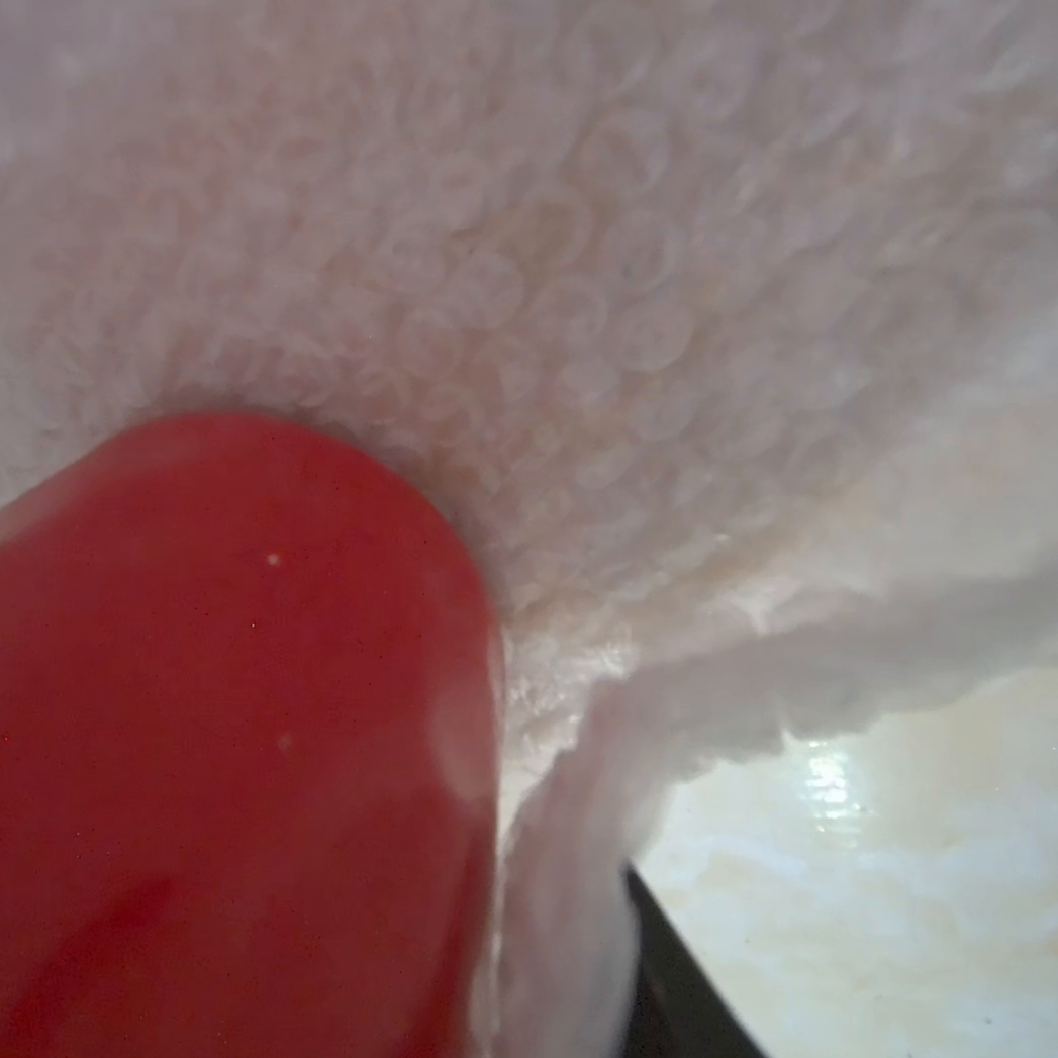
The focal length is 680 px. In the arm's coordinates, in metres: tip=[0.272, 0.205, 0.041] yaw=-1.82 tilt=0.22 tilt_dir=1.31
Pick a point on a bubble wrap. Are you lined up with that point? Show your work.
Bubble wrap: at (841, 250)
Going straight down, the gripper lands at: (477, 678)
Gap right in the picture: about 0.042 m
Gap up in the picture: about 0.073 m
Picture right, in the arm's axes = (cos(yaw), sin(yaw)) = (cos(-1.82), sin(-1.82)) = (-0.247, -0.969)
Picture up, in the arm's axes = (-sin(yaw), cos(yaw)) = (0.969, -0.247)
Move = gap right * picture right + gap up * picture up = 0.042 * (-0.247, -0.969) + 0.073 * (0.969, -0.247) = (0.060, -0.059) m
Target = tip + move = (0.272, 0.205) + (0.060, -0.059) = (0.332, 0.146) m
Distance to move = sqrt(0.060^2 + (-0.059)^2) = 0.084 m
Lined up (within 0.02 m)? 0.084 >= 0.02, so no
